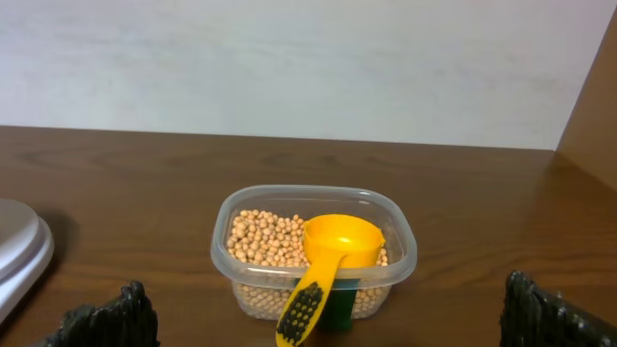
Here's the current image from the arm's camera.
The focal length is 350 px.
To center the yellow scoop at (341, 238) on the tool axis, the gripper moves 1.7 cm right and 9.0 cm down.
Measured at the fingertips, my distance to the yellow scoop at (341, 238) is 20.9 cm.
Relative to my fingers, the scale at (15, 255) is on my left.
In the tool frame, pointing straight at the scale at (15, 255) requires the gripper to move down.
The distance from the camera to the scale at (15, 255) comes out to 27.7 cm.
